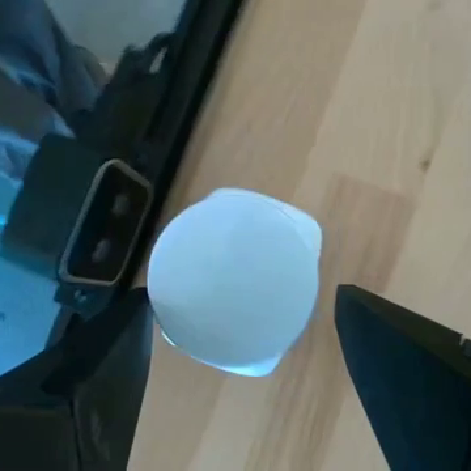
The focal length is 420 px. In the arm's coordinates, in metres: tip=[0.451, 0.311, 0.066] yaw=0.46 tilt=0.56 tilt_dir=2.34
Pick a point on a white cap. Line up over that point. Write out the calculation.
White cap: at (234, 278)
Going straight down, the gripper lands at: (251, 304)
Error right in the picture ≈ -0.003 m
Error up in the picture ≈ 0.006 m
Picture right, in the arm's axes = (cos(yaw), sin(yaw)) = (cos(0.46), sin(0.46)) = (0.896, 0.444)
Picture up, in the arm's axes = (-sin(yaw), cos(yaw)) = (-0.444, 0.896)
Move = error right * picture right + error up * picture up = -0.003 * (0.896, 0.444) + 0.006 * (-0.444, 0.896) = (-0.005, 0.004) m
Goal = tip + move = (0.451, 0.311) + (-0.005, 0.004) = (0.446, 0.315) m
Distance to move = sqrt((-0.005)^2 + 0.004^2) = 0.006 m
Lined up before moving (within 0.02 m)? 0.006 < 0.02, so yes
